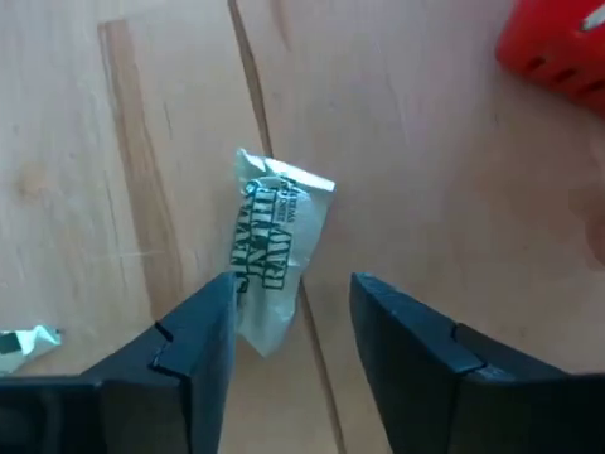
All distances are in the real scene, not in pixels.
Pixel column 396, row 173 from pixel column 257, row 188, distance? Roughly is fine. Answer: 4 cm
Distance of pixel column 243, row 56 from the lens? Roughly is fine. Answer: 13 cm
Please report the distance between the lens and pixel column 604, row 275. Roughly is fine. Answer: 12 cm
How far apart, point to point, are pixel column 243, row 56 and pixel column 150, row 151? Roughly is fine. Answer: 4 cm
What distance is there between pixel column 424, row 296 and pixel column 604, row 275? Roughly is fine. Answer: 5 cm
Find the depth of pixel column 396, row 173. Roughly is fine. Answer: 12 cm
